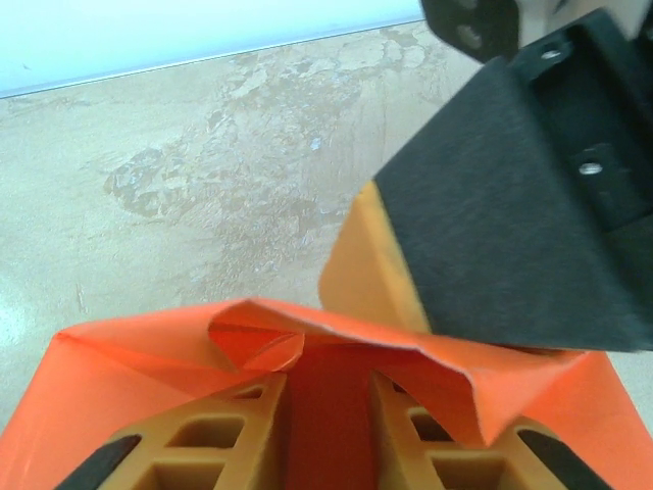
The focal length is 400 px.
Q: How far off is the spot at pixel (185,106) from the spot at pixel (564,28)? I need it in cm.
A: Around 35.9 centimeters, point to point.
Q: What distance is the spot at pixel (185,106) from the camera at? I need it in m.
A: It's 0.377 meters away.
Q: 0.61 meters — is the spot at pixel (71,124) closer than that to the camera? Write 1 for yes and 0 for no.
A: 1
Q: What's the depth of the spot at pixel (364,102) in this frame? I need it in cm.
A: It's 38.6 centimeters away.
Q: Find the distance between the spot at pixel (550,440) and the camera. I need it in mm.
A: The spot at pixel (550,440) sits about 61 millimeters away.
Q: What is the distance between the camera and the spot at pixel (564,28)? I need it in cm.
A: About 7.9 centimeters.
